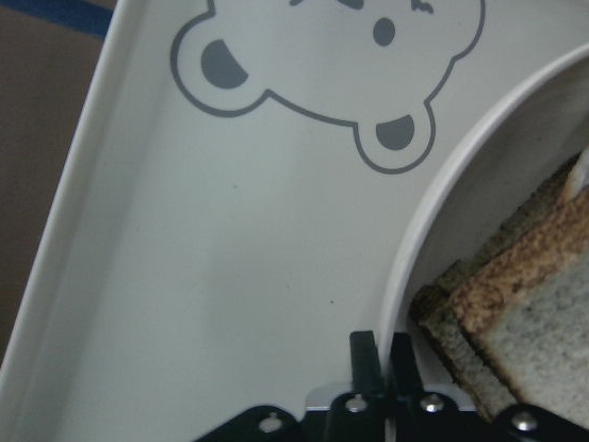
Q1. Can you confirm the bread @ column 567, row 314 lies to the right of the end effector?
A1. Yes

